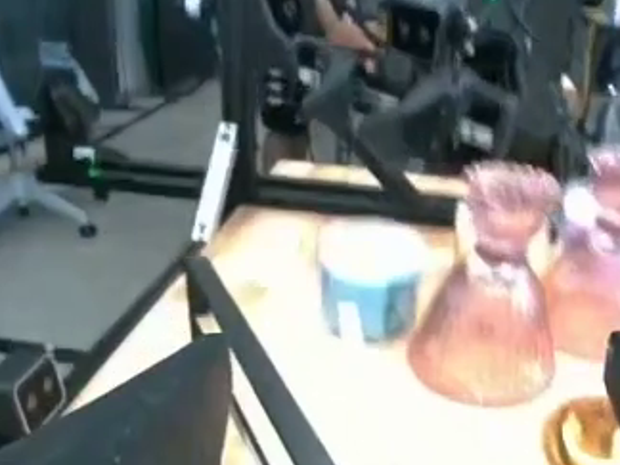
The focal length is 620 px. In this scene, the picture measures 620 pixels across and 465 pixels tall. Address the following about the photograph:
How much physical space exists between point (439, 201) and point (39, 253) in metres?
2.07

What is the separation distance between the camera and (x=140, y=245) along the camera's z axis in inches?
100.91

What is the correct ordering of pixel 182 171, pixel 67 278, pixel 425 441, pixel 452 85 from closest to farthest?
pixel 425 441 → pixel 452 85 → pixel 182 171 → pixel 67 278

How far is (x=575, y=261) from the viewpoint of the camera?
29.9cm

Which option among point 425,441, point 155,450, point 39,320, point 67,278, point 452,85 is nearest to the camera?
point 155,450

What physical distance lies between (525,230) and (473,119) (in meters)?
0.20

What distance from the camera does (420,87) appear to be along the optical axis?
454mm

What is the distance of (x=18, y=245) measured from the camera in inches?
100.14

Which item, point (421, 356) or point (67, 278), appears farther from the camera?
point (67, 278)

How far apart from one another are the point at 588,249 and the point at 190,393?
10.25 inches

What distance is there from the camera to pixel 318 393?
0.26 m

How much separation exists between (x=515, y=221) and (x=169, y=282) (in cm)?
45.7

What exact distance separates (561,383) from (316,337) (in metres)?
0.12

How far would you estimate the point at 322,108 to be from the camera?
17.54 inches

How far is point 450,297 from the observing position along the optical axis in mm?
265

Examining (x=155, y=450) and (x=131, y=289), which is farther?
(x=131, y=289)

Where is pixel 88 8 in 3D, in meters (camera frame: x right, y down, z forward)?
(-1.081, -1.105, 3.255)

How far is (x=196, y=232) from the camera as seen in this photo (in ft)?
2.42

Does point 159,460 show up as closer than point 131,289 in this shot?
Yes

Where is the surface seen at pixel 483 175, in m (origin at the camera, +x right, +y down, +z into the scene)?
(0.073, -0.024, 0.259)

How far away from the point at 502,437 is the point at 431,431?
28 mm

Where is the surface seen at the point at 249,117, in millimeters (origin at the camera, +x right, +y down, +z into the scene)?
(-70, -137, 769)

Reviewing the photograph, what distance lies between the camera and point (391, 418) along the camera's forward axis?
250 millimetres
